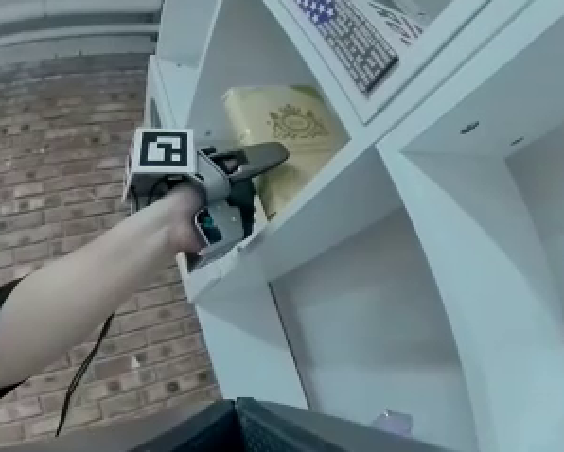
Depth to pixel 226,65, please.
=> Its depth is about 46.5 centimeters.
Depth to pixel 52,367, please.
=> Its depth is about 60.1 centimeters.
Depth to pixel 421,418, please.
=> Its depth is about 50.3 centimeters.
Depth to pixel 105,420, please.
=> Its depth is about 61.0 centimeters.
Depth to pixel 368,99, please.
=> Its depth is about 20.3 centimeters.
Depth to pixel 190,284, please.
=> Its depth is about 70.7 centimeters.
